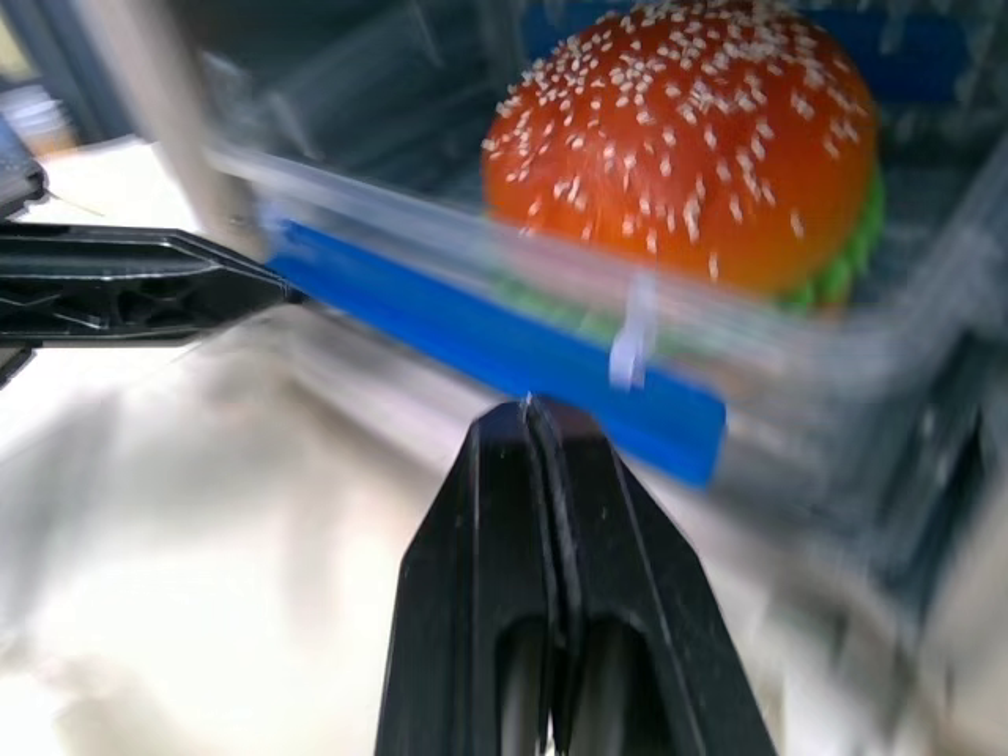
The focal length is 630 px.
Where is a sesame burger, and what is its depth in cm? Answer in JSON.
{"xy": [678, 148], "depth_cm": 13.9}
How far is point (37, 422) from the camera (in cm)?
29.7
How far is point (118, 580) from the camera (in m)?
0.211
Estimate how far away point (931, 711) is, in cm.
12.0
